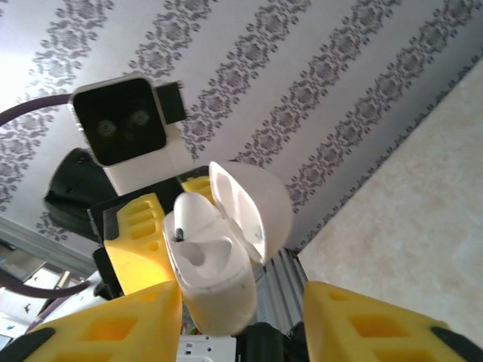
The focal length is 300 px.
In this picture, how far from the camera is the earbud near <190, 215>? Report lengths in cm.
9.1 cm.
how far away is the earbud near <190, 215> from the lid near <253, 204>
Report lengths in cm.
2.4 cm.
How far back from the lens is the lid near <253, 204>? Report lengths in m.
0.077 m.
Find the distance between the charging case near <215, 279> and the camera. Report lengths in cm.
7.8 cm.
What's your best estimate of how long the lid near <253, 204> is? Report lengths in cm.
3.1 cm.
